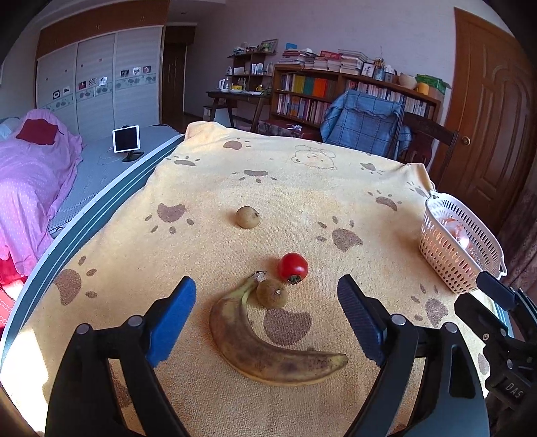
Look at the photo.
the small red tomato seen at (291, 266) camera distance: 7.3 inches
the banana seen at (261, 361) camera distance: 4.5 inches
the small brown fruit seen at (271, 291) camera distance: 6.4 inches
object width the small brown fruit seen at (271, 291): 1.0 inches
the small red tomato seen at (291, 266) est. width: 1.1 inches
